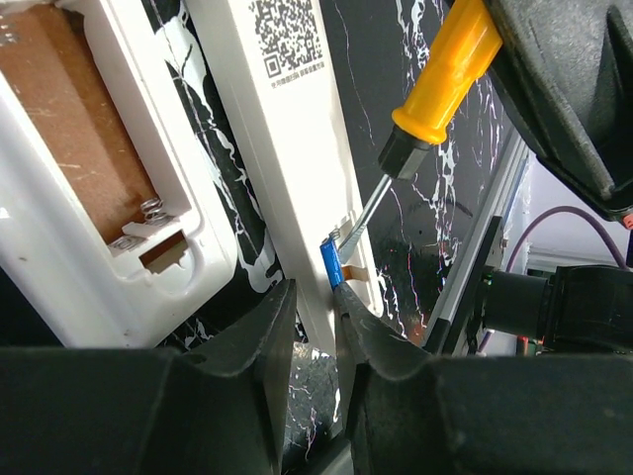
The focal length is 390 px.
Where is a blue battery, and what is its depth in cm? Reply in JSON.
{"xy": [328, 247], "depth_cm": 13.5}
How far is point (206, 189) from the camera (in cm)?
9.8
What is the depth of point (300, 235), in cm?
12.7
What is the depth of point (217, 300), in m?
0.130
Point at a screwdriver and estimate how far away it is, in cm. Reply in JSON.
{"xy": [467, 44], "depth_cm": 10.4}
